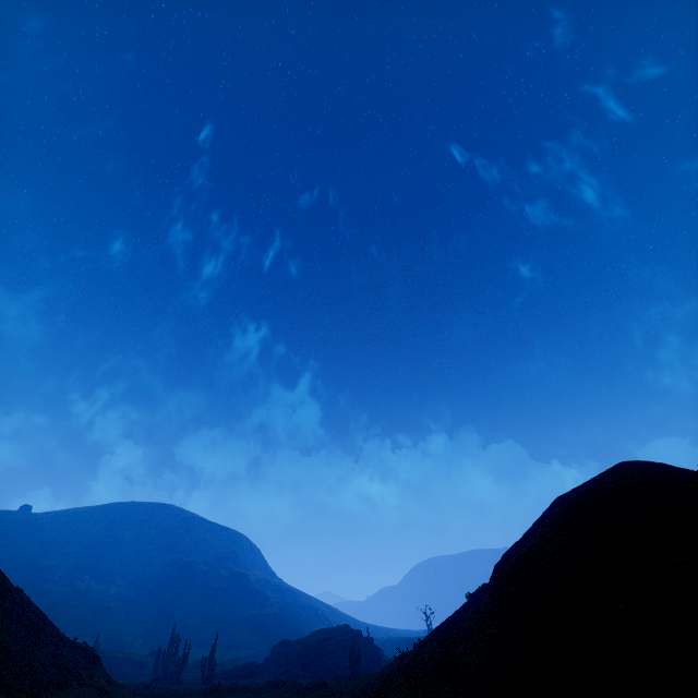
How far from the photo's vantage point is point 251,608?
3135 inches

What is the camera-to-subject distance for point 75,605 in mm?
70062

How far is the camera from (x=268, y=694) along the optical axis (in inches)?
843

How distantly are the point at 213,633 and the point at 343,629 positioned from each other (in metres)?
40.1

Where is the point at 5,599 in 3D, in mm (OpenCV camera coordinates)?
(-15372, 11217, 15641)

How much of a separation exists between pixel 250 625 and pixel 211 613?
959 centimetres

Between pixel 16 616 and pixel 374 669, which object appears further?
pixel 374 669

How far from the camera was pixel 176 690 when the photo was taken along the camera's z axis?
26109 millimetres

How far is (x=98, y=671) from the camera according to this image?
19.3 m

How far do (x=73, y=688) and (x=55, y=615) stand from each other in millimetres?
77247

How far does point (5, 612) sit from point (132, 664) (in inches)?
2092

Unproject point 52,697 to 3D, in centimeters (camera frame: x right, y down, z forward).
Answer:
(-1024, 1205, 1207)

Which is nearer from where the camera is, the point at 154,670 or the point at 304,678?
the point at 304,678

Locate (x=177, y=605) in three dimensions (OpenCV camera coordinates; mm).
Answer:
(-36822, 55057, 74812)

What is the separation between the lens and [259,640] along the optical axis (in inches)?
2694

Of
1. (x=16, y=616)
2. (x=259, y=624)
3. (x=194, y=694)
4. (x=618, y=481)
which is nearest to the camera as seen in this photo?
(x=618, y=481)

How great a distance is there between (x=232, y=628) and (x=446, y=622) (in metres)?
81.2

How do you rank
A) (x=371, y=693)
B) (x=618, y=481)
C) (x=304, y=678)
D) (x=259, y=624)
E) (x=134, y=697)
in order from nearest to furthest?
(x=618, y=481) → (x=371, y=693) → (x=134, y=697) → (x=304, y=678) → (x=259, y=624)

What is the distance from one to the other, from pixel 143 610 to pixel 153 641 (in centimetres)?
1092

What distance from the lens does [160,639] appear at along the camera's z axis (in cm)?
6588

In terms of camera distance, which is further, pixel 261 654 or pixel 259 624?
pixel 259 624

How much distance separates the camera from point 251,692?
2216 cm

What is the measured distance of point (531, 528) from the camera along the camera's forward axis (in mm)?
4793
